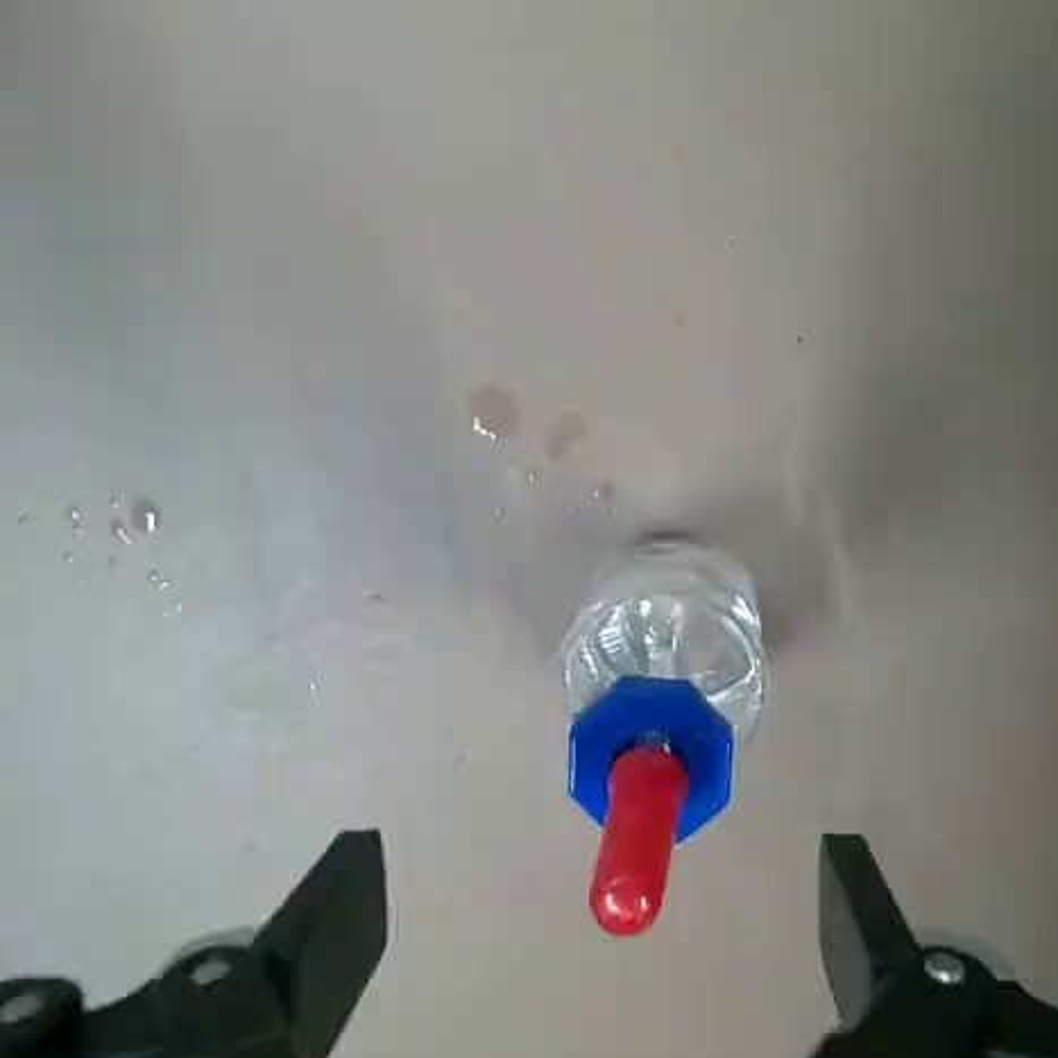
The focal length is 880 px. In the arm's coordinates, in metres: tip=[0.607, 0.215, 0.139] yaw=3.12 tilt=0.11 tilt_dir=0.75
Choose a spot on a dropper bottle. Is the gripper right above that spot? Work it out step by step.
Dropper bottle: pixel (658, 703)
Spot straight below the gripper: (607, 854)
Error right in the picture ≈ 0.007 m
Error up in the picture ≈ 0.016 m
Picture right, in the arm's axes = (cos(yaw), sin(yaw)) = (cos(3.12), sin(3.12)) = (-1.000, 0.022)
Picture up, in the arm's axes = (-sin(yaw), cos(yaw)) = (-0.022, -1.000)
Move = error right × picture right + error up × picture up = 0.007 × (-1.000, 0.022) + 0.016 × (-0.022, -1.000) = (-0.007, -0.016) m
Goal = tip + move = (0.607, 0.215) + (-0.007, -0.016) = (0.600, 0.199) m
Distance to move = √((-0.007)² + (-0.016)²) = 0.017 m
Lined up (within 0.02 m)? 0.017 < 0.02, so yes
